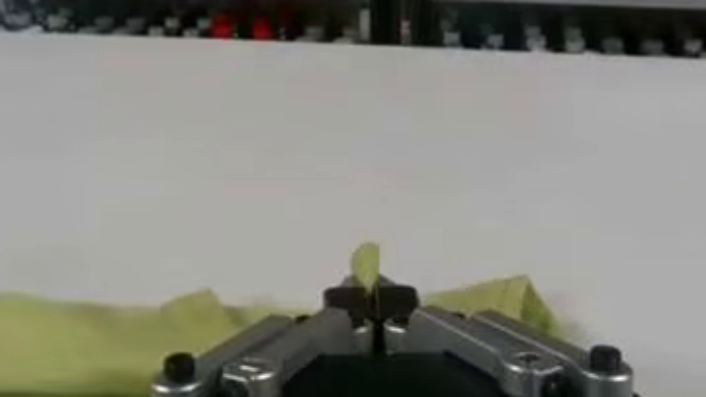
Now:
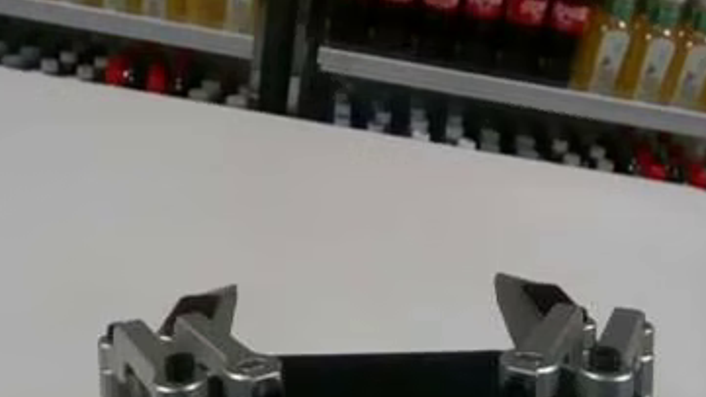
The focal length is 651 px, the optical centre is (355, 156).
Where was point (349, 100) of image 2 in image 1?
[456, 27]
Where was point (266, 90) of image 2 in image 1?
[375, 30]
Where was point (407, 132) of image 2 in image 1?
[523, 50]
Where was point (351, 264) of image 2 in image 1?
[542, 192]
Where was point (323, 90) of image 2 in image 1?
[433, 21]
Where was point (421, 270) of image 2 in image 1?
[620, 191]
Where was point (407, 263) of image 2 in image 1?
[602, 184]
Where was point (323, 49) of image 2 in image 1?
out of view
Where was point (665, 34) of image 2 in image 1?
out of view
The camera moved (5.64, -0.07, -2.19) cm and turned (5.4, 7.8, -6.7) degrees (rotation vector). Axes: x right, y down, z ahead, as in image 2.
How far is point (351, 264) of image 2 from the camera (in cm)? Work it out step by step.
Same point in image 1: (542, 192)
Lens distortion: small
Corrected for the turn = (542, 192) rotated by (-5.4, -7.8, 6.7) degrees = (442, 268)
Disparity in x = 442 − 351 = 91 px
Pixels from centre = 442 − 355 = 87 px
Depth = (focal length × move right − pixels from centre × move ahead) / disparity = (651 × 5.64 − 87 × (-2.19)) / 91 = (3671.64 − (-190.53)) / 91 = 3862.17 / 91 = 42.4 cm
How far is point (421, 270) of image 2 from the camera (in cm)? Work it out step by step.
Same point in image 1: (620, 191)
Lens distortion: small
Corrected for the turn = (620, 191) rotated by (-5.4, -7.8, 6.7) degrees = (515, 275)
Disparity in x = 515 − 421 = 94 px
Pixels from centre = 515 − 355 = 160 px
Depth = (focal length × move right − pixels from centre × move ahead) / disparity = (651 × 5.64 − 160 × (-2.19)) / 94 = (3671.64 − (-350.4)) / 94 = 4022.04 / 94 = 42.8 cm
